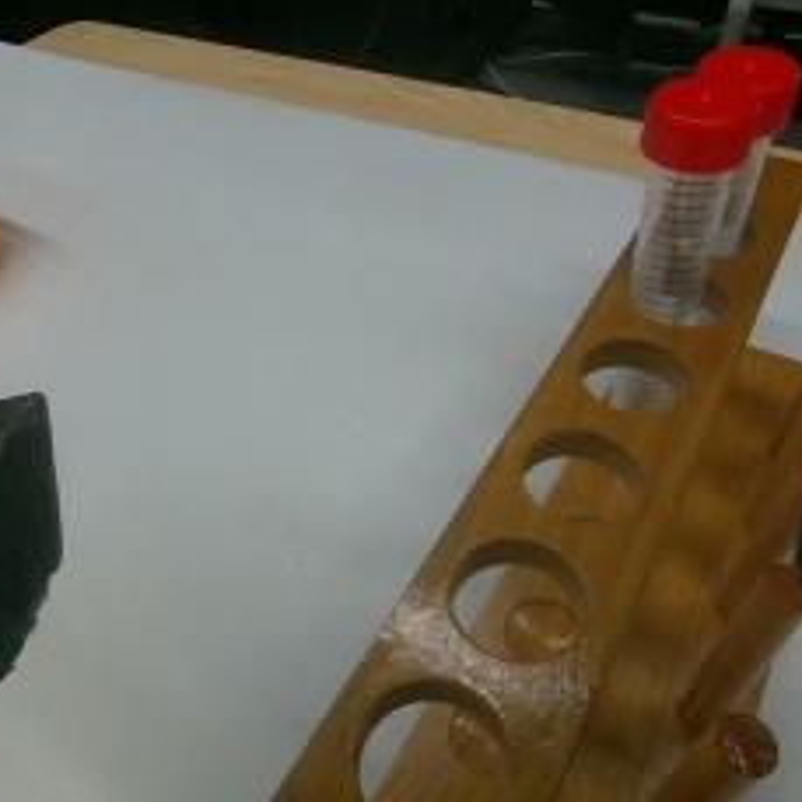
(1) Does a 0.96 centimetres opening suffice to grasp the red cap at [698, 134] across its width?
(A) No (B) Yes
Solution: A
(2) What's the distance from my viewpoint to the red cap at [698, 134]?
(A) 4 centimetres (B) 8 centimetres (C) 14 centimetres (D) 2 centimetres
Solution: C
